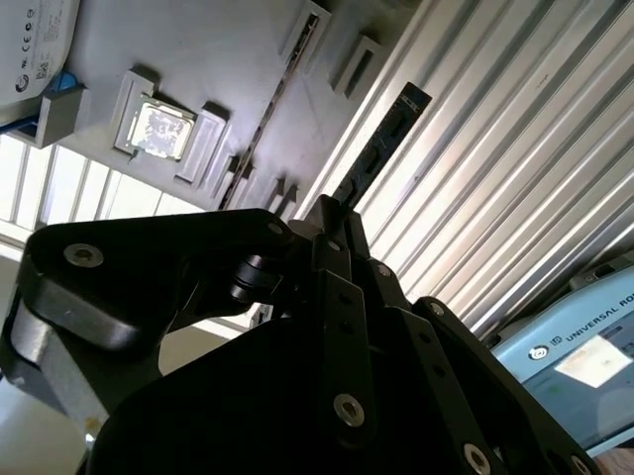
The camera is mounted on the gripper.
Along the camera's viewing axis, the surface at (51, 103) is 21.7 cm out.
The range from the camera to the surface at (422, 47) is 24.4 cm.
The surface at (455, 47) lies at roughly 24.5 cm from the camera.
The camera sees the surface at (326, 130) at a depth of 26.6 cm.
The surface at (449, 196) lies at a distance from the surface at (455, 47) of about 10.4 cm.
The surface at (308, 94) and the surface at (178, 43) are 8.4 cm apart.
Comparing the surface at (308, 94) and the surface at (449, 196), the more distant object is the surface at (449, 196).
As far as I can tell, the surface at (178, 43) is 23.5 cm from the camera.
